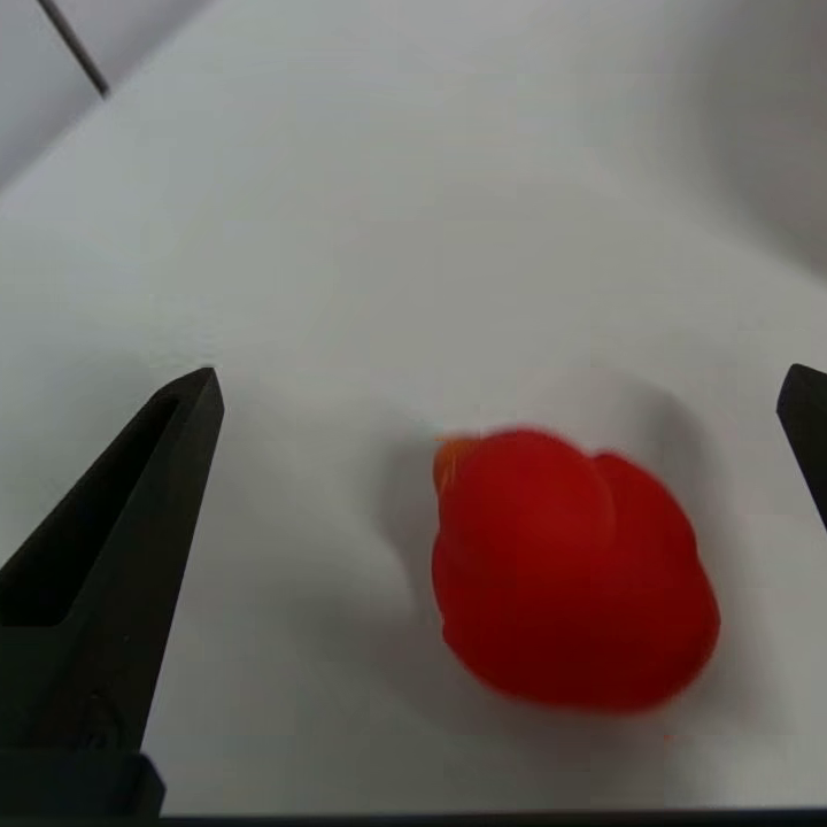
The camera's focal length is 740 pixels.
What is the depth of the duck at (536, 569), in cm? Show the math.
Physical size ≈ 4.8 cm
Opposite edges: (432, 567), (705, 574)
Size in pixels = sqrt((705 - 432)^2 + (574 - 567)^2) = 273 px
Distance = focal length * physical size / size in pixels = 740 * 4.8 / 273 = 13.0 cm
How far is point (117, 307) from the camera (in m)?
0.184
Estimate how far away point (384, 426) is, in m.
0.160
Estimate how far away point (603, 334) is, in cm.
16.2
